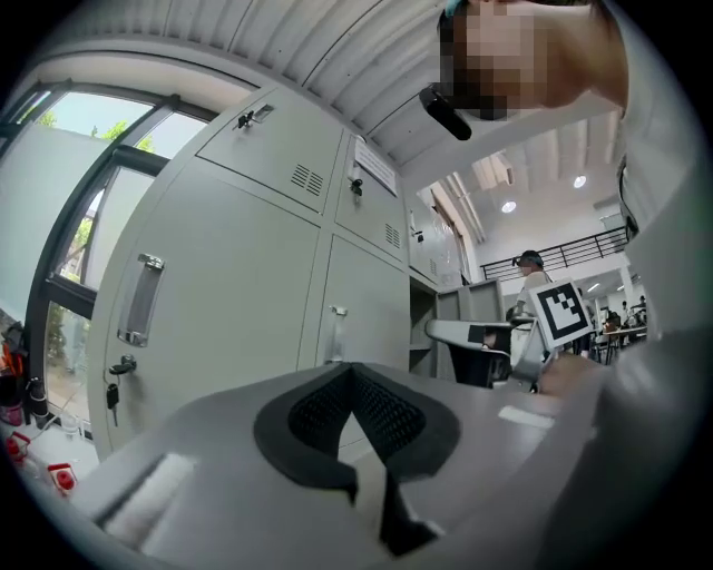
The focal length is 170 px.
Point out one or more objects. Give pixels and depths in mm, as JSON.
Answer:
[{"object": "closed doors", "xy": [223, 301], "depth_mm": 186}, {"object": "open locker", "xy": [421, 301], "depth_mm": 735}]

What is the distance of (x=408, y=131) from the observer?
1235 millimetres

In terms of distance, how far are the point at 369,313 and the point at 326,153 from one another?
42.2 centimetres

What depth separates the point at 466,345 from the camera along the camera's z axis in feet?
0.525

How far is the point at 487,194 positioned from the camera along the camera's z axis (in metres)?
4.267

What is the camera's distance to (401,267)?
0.491 m

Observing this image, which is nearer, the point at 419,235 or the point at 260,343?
the point at 260,343

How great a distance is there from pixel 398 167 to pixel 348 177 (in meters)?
1.614

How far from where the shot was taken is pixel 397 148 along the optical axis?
142.5 cm

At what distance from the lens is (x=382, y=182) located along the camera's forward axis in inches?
20.40

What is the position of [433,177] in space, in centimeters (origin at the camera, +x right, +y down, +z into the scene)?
(80.7, -104.4, 142.9)

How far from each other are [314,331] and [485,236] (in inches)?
308.43

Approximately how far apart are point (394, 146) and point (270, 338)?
1.952 metres

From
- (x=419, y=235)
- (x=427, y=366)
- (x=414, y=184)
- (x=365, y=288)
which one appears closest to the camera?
(x=365, y=288)

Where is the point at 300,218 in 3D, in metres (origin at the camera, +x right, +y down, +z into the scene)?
(-0.096, -0.116, 0.290)

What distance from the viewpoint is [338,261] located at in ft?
1.084

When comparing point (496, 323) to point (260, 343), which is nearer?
point (496, 323)

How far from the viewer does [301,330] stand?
0.252 m
